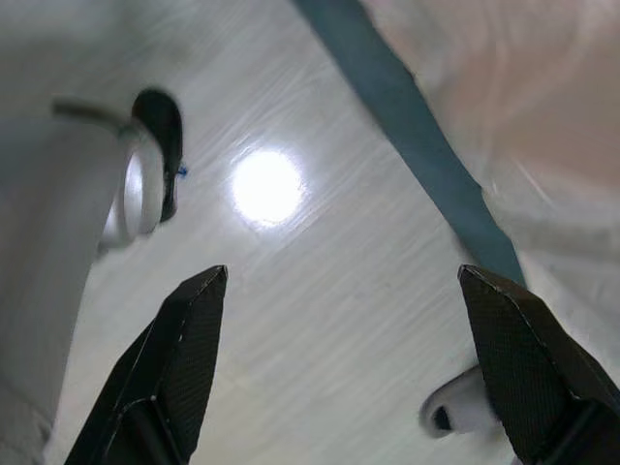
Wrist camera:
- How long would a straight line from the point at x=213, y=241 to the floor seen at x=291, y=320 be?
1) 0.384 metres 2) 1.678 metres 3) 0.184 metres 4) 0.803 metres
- 3) 0.184 metres
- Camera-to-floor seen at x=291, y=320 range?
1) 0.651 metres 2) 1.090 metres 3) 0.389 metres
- 1) 0.651 metres
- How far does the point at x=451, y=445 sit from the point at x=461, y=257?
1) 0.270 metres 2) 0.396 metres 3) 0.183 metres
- 2) 0.396 metres
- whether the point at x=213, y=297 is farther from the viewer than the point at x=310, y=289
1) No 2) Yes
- 1) No
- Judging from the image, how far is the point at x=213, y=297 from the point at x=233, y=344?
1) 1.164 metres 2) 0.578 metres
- 2) 0.578 metres
